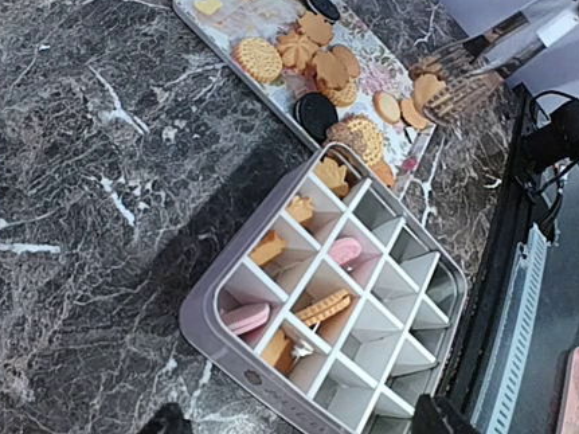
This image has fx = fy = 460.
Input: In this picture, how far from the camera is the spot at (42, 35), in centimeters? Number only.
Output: 30.0
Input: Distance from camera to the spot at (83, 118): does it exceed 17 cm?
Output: Yep
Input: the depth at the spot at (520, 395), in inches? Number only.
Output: 18.3
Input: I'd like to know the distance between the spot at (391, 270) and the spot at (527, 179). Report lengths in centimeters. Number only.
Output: 41.6
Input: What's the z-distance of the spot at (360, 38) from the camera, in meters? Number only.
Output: 0.520
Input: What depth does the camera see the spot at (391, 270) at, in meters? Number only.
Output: 0.353
